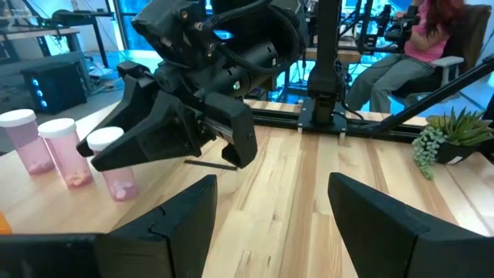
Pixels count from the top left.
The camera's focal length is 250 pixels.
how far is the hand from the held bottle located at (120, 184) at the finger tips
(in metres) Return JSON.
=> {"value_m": 0.166}
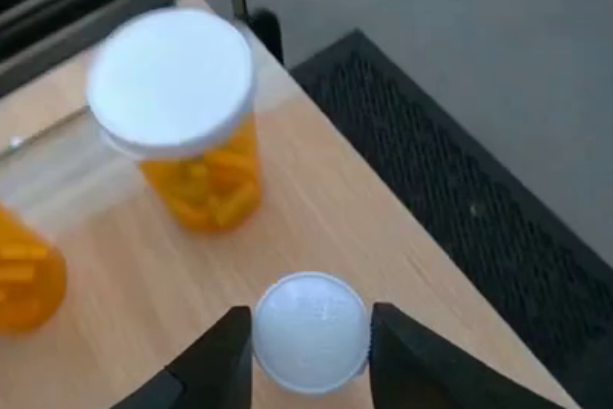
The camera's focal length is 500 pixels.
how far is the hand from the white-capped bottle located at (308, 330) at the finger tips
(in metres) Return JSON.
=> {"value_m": 0.003}
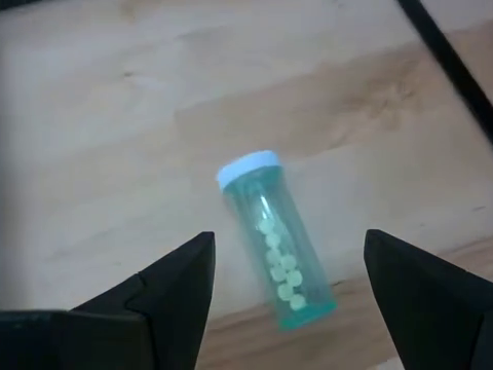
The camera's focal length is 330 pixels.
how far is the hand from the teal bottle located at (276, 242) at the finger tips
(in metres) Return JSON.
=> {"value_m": 0.024}
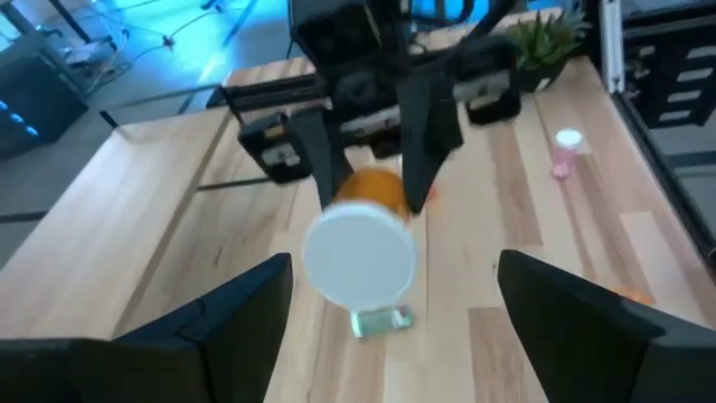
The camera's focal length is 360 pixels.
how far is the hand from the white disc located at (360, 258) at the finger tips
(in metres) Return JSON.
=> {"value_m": 0.032}
